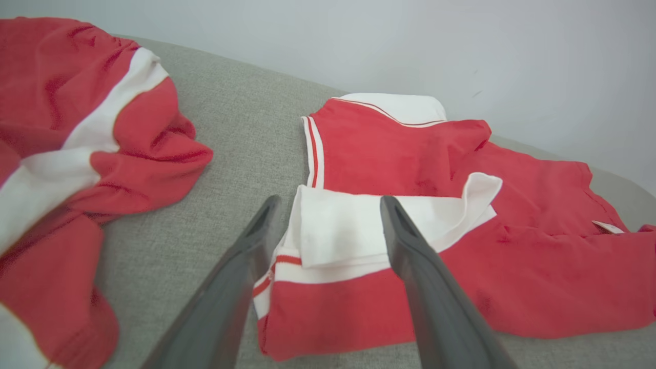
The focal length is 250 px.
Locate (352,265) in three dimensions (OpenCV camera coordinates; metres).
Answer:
(0.014, 0.044, 0.129)

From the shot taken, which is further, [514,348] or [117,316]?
[514,348]

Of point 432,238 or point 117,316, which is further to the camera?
point 432,238

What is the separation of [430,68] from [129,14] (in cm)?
49.6

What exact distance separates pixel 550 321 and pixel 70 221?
260 millimetres

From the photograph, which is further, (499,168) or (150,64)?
(499,168)

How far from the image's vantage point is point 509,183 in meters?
0.24

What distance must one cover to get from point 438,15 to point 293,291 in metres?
0.45

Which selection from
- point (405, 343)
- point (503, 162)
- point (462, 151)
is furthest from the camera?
point (503, 162)

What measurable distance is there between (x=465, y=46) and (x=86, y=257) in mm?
526

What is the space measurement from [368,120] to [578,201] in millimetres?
256

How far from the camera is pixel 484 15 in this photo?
37.9cm

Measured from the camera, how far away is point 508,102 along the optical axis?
0.49m

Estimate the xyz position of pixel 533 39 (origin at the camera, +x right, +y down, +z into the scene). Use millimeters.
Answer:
(350, -235, 403)

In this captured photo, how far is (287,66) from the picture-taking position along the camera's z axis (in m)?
0.43

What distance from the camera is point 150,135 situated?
13.3 centimetres

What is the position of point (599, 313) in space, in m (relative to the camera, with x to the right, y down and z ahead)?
(0.176, 0.086, 0.149)

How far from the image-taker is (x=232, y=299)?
0.208 feet

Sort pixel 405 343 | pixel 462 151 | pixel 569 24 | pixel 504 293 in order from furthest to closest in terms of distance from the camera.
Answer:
pixel 569 24
pixel 462 151
pixel 504 293
pixel 405 343

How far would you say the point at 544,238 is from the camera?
0.19m

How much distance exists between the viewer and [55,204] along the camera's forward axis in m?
0.10

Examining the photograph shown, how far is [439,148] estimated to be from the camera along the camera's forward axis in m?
0.22

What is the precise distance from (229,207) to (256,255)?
8.4 cm
